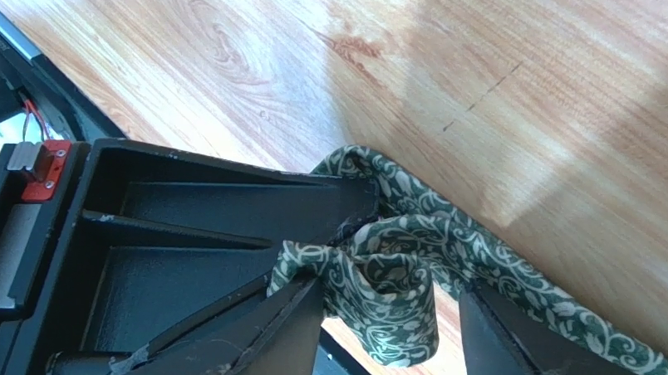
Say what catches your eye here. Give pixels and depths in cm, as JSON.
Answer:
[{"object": "roll", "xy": [390, 282], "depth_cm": 13.9}]

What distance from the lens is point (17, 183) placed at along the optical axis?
0.148 meters

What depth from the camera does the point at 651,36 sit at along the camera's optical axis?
0.268ft

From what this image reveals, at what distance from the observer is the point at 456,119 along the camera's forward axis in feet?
0.412

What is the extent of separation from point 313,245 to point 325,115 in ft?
0.155

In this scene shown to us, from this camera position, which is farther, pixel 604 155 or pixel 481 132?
pixel 481 132

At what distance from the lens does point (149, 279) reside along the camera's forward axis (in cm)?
14.7

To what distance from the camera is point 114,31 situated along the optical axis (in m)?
0.268

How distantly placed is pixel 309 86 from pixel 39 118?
0.399 meters

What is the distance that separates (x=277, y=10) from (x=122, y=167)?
0.063 metres

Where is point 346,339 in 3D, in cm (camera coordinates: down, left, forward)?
(8.3, -0.7, 28.8)

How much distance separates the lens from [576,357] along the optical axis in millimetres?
82

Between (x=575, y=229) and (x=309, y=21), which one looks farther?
(x=309, y=21)

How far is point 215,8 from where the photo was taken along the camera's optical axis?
0.182 metres

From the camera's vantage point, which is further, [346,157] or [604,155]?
[346,157]

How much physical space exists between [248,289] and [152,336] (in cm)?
2.6

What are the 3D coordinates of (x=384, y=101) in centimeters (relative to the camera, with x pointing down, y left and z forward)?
(-2.3, -1.4, 14.3)

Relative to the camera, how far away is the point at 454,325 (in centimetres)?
18.7
